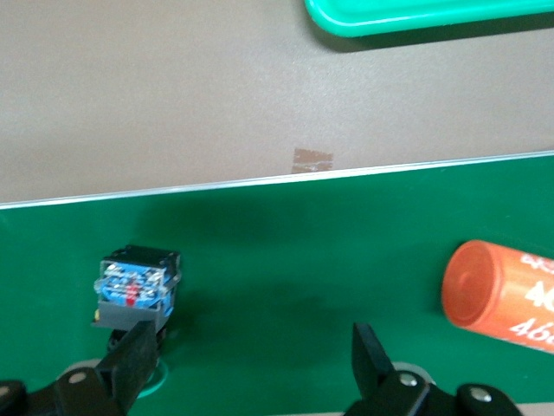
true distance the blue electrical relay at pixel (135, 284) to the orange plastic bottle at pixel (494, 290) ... 176 millimetres
